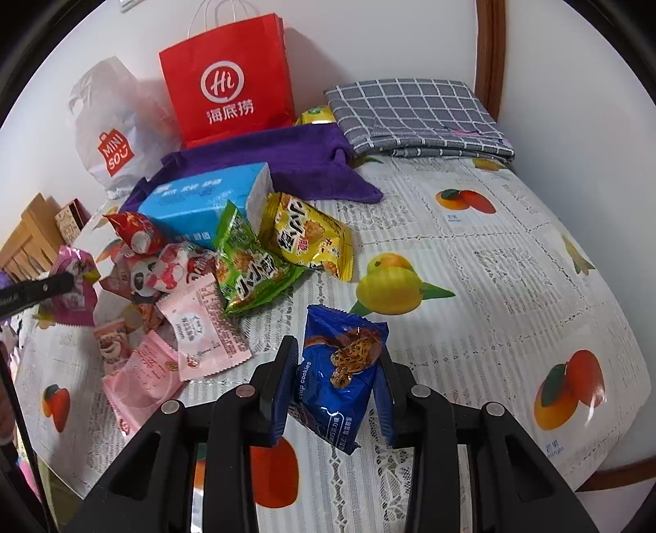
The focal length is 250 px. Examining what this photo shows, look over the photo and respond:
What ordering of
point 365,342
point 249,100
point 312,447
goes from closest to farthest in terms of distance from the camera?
point 365,342 → point 312,447 → point 249,100

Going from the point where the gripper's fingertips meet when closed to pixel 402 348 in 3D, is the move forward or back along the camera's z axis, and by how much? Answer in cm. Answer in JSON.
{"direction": "forward", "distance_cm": 3.0}

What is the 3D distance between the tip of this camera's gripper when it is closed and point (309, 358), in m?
0.030

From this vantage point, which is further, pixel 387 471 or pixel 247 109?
pixel 247 109

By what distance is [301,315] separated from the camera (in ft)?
0.599

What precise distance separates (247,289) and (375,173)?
0.238 m

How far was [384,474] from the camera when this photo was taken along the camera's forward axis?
11.1cm

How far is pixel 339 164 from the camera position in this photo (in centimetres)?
26.1

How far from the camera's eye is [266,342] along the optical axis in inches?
6.63

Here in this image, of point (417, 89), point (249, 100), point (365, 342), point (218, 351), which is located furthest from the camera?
point (417, 89)

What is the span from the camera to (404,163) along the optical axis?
0.342 m

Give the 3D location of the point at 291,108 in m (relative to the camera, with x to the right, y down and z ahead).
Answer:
(-0.081, -0.326, 0.397)

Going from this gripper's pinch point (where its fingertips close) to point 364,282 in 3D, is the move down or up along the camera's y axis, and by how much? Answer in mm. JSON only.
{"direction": "up", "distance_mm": 34}

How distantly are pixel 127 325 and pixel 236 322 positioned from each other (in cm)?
11.1

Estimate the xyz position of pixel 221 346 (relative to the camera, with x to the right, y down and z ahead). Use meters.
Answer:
(-0.076, 0.045, 0.154)

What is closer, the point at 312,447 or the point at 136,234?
the point at 312,447

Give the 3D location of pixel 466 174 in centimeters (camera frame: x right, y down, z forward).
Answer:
(19.8, -15.7, 31.8)

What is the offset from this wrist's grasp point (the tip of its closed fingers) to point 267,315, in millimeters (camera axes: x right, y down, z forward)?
(-51, -9, 55)

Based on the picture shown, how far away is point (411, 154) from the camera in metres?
0.350

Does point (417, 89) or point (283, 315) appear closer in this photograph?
point (283, 315)

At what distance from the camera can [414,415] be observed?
0.067m

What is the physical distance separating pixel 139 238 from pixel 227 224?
0.090 m

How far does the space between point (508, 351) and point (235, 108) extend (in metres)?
0.524

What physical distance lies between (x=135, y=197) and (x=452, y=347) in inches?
17.95

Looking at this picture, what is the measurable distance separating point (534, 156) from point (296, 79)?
0.545m

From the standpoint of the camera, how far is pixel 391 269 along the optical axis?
0.680 ft

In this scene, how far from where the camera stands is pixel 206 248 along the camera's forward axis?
22.2 cm
